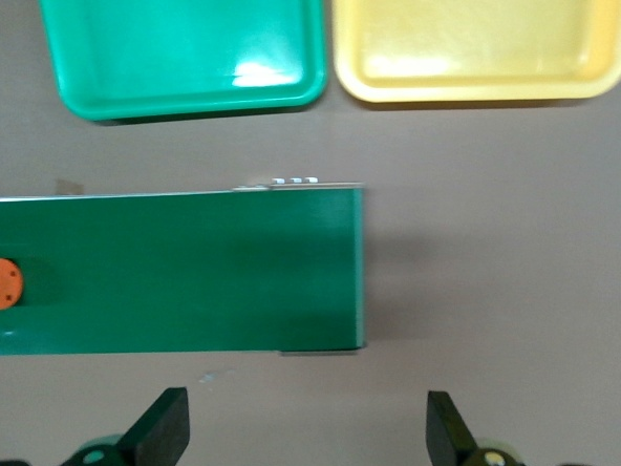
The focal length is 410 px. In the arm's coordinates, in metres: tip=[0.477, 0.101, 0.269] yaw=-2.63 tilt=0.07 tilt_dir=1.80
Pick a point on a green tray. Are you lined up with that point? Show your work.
Green tray: at (131, 58)
Spot straight below the gripper: (328, 277)
Offset right in the image: about -0.193 m
Offset up in the image: about 0.206 m
Image right, in the arm's axes = (cos(yaw), sin(yaw)) = (cos(-2.63), sin(-2.63)) = (-0.872, -0.490)
Image up, in the arm's axes = (-sin(yaw), cos(yaw)) = (0.490, -0.872)
Move = offset right * image right + offset up * image up = -0.193 * (-0.872, -0.490) + 0.206 * (0.490, -0.872) = (0.269, -0.085) m
New position = tip + move = (0.477, 0.101) + (0.269, -0.085) = (0.746, 0.016) m
Length of the move = sqrt(0.269^2 + (-0.085)^2) = 0.282 m
Lined up (within 0.02 m)? 0.282 >= 0.02, so no
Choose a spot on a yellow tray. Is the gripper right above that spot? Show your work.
Yellow tray: at (402, 49)
Spot straight below the gripper: (328, 277)
Offset right in the image: about 0.070 m
Offset up in the image: about 0.209 m
Image right, in the arm's axes = (cos(yaw), sin(yaw)) = (cos(-2.63), sin(-2.63)) = (-0.872, -0.490)
Image up, in the arm's axes = (-sin(yaw), cos(yaw)) = (0.490, -0.872)
Move = offset right * image right + offset up * image up = 0.070 * (-0.872, -0.490) + 0.209 * (0.490, -0.872) = (0.041, -0.217) m
New position = tip + move = (0.477, 0.101) + (0.041, -0.217) = (0.518, -0.116) m
Length of the move = sqrt(0.041^2 + (-0.217)^2) = 0.221 m
Lined up (within 0.02 m)? 0.221 >= 0.02, so no
